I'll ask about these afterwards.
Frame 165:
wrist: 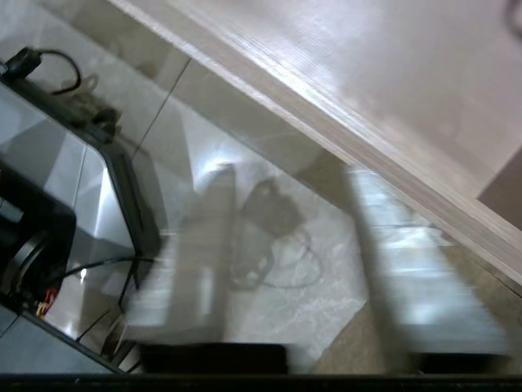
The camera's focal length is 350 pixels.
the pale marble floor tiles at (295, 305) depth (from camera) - 75 centimeters
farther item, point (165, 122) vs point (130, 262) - point (165, 122)
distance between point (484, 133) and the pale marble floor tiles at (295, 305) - 50 centimeters
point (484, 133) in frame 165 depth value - 40 centimeters
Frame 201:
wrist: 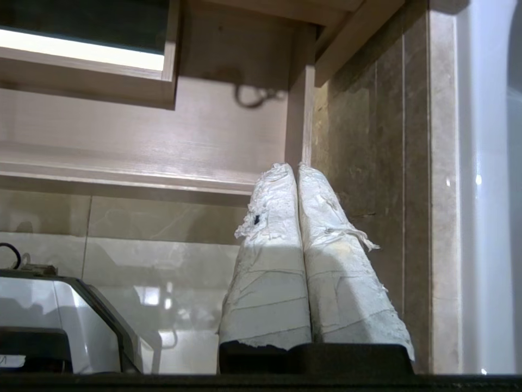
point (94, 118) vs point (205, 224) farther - point (205, 224)
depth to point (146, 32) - 77 centimeters
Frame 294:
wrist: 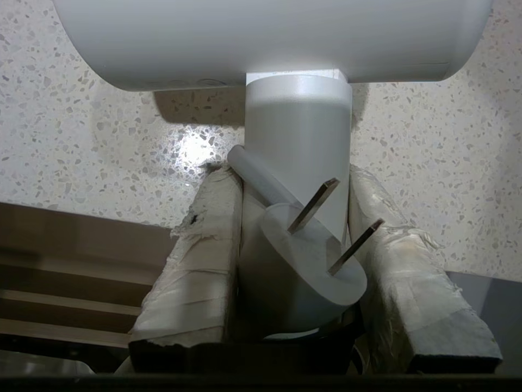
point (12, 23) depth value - 21 centimeters
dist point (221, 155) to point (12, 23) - 15 centimeters
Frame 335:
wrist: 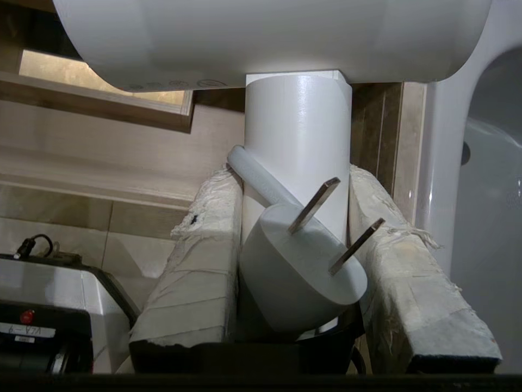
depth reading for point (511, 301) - 99 centimeters
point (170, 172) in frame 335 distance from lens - 84 centimeters
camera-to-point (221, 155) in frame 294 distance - 23 centimeters
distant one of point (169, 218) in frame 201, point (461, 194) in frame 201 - point (169, 218) in frame 201
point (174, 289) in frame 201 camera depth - 94 centimeters
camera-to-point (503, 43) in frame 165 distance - 38 centimeters
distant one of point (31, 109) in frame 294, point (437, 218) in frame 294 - point (437, 218) in frame 294
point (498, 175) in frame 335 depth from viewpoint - 101 centimeters
